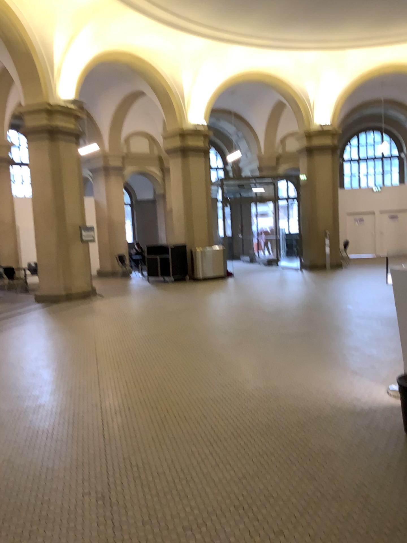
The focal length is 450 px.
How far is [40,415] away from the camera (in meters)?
3.95

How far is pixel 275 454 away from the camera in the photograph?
3068mm

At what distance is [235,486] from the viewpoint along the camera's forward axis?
273cm

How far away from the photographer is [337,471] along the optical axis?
9.24 ft

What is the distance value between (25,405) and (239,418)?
2.01 meters

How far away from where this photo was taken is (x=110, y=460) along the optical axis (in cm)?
312

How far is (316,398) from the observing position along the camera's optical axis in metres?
4.00

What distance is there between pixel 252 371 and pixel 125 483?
2230 mm

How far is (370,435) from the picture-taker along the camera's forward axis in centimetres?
328

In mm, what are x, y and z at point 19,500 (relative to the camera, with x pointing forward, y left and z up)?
(2699, 1103, -1372)

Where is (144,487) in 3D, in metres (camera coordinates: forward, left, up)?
(2.75, 0.37, -1.32)

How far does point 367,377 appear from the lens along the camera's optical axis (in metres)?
4.46

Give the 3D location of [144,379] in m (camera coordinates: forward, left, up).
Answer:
(4.71, 0.63, -1.14)

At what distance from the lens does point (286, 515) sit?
8.02 feet

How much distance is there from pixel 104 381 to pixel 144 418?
3.48 feet
